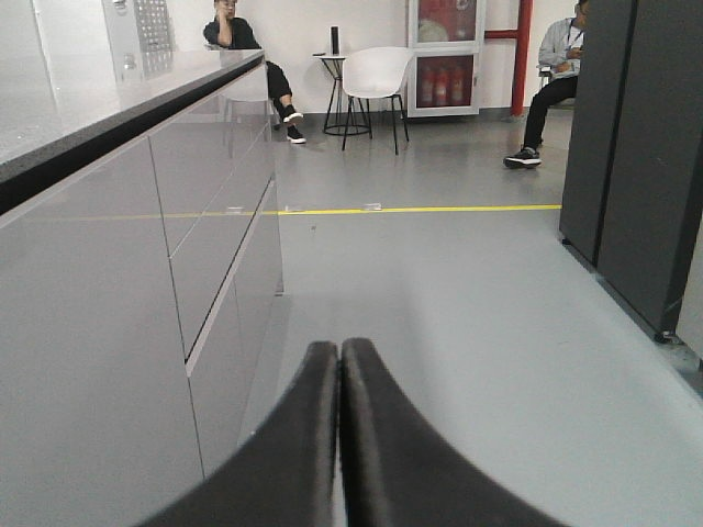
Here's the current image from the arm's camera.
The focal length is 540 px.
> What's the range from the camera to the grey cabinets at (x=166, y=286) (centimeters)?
79.8 cm
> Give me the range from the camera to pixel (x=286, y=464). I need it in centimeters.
7.1 cm
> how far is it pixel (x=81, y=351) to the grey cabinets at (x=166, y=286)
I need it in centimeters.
25.2 cm
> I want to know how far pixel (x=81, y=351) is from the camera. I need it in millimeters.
551 mm
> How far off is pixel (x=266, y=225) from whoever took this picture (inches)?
68.7 in
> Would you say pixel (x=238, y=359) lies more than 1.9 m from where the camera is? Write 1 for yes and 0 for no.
0
